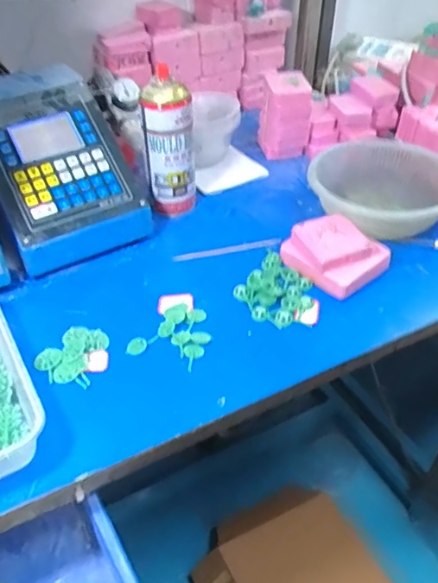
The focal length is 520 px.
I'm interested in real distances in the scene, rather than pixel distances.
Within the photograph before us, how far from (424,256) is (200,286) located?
0.898ft

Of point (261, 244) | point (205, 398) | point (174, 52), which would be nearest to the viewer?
point (205, 398)

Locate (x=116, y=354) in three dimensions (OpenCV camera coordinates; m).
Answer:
(-0.105, 0.064, 0.533)

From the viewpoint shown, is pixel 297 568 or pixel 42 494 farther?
pixel 297 568

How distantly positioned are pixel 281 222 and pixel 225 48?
369mm

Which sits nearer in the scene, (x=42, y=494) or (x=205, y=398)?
(x=42, y=494)

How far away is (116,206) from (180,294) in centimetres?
13.4

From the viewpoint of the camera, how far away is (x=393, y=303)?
585mm

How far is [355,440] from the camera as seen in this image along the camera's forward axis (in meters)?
1.220

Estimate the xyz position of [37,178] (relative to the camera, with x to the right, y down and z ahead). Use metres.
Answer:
(-0.212, -0.132, 0.603)

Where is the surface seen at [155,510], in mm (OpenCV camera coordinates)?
(-137, 473, 1134)

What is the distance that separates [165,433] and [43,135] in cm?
39.6

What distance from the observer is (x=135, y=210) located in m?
0.639

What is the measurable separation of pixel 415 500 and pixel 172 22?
1.047 metres

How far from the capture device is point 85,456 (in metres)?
0.446

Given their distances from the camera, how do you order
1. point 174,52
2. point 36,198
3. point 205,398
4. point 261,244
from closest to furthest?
point 205,398
point 36,198
point 261,244
point 174,52

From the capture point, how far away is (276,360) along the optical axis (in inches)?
20.64

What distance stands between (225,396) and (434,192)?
18.73 inches

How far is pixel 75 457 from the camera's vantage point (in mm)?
445

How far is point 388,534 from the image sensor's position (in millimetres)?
1168

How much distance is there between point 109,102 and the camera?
2.345 feet

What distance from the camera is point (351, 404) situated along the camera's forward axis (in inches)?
48.05

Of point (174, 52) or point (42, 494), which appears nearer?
point (42, 494)
